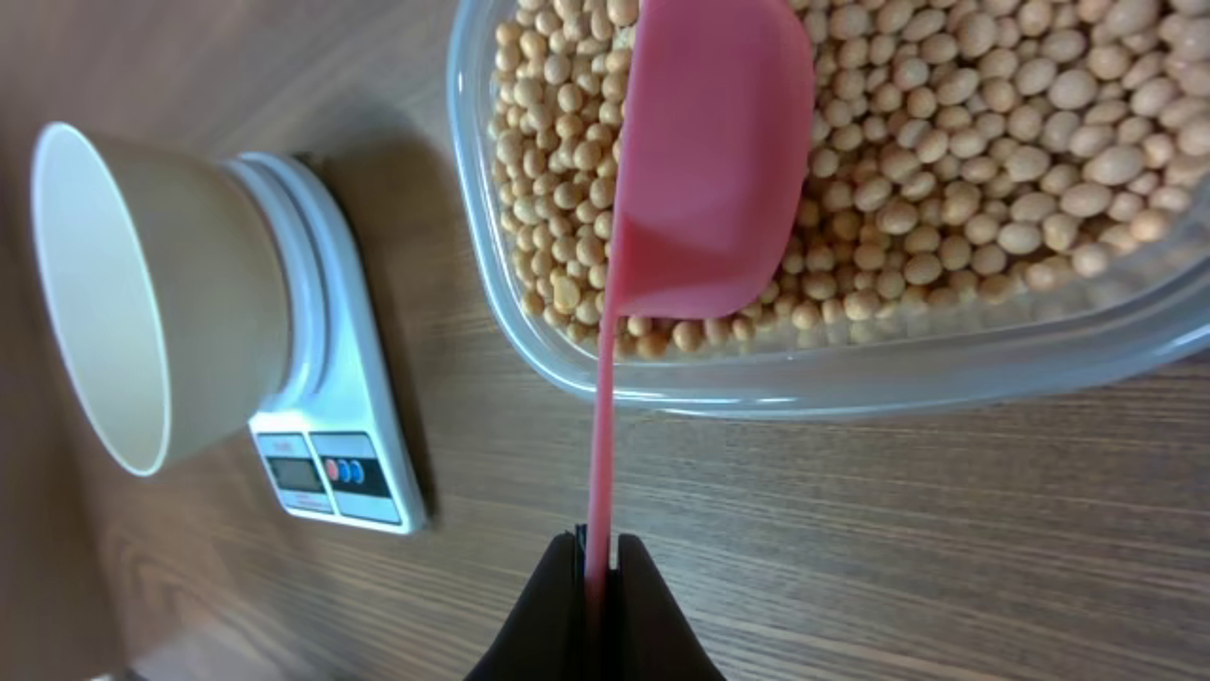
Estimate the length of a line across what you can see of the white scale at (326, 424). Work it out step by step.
True size ≈ 21.4 cm
Edges: (255, 153), (352, 525)
Size in the image = √((352 - 255)² + (525 - 153)²) = 384 px
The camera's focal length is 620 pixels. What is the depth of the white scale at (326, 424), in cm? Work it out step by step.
Distance from the camera = focal length · true size / size in the image = 620 · 21.4 / 384 = 34.6 cm
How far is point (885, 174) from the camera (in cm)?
13.4
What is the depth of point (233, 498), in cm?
50.9
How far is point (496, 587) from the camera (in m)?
0.31
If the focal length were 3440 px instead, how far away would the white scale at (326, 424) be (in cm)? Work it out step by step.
Distance from the camera = focal length · true size / size in the image = 3440 · 21.4 / 384 = 191.7 cm
